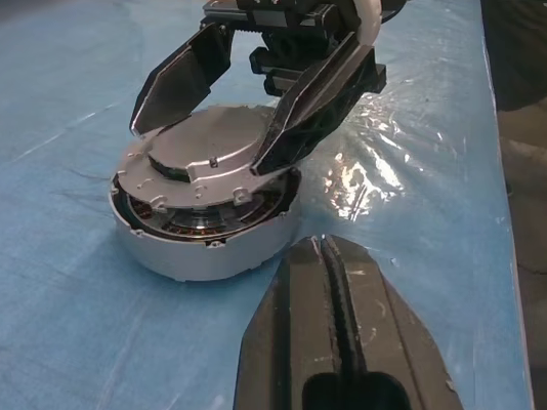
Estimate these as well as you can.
**Question:** Checking: how far is the point at 438,117 from my camera right now? Reply in plain English.
**Answer:** I'd say 329 millimeters.

**Question:** Report the point-to-point distance between the motor housing seen at 186,249 and the flat grey lid seen at 206,153. Reply in plain English.
**Answer:** It's about 41 millimeters.

**Question:** How far does the point at 247,10 lie from the point of view of this shot? Reply in plain English.
**Answer:** The depth is 184 millimeters.

**Question:** how far is it the point at 150,5 to the point at 239,279
Reply in plain English.
**Answer:** roughly 515 millimeters

**Question:** What is the distance between the camera and the motor housing seen at 186,249? Reply in plain English.
**Answer:** Around 169 millimeters.

**Question:** Which one's further back, the point at 490,270 or the flat grey lid seen at 206,153? Reply in plain English.
**Answer:** The point at 490,270 is farther.

